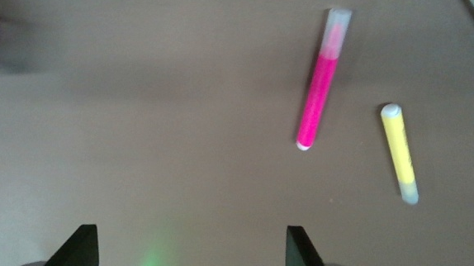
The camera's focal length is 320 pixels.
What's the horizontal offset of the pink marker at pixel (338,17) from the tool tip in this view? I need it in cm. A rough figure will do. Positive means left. -10
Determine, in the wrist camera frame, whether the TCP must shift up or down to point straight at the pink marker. up
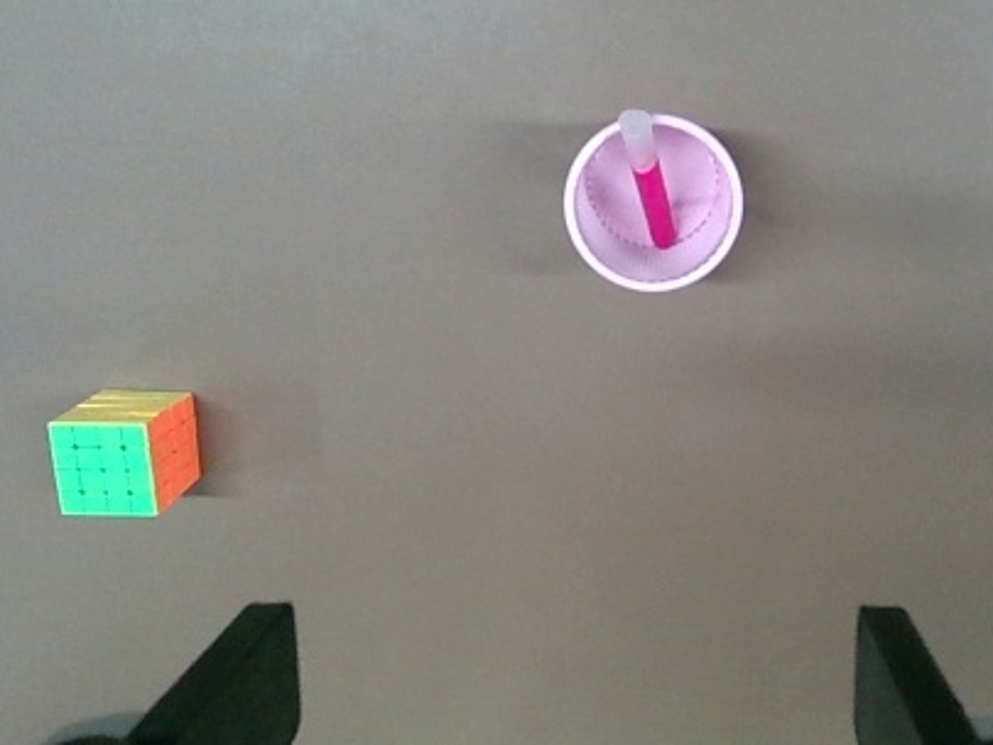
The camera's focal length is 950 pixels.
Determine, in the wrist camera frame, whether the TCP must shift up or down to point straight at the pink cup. up
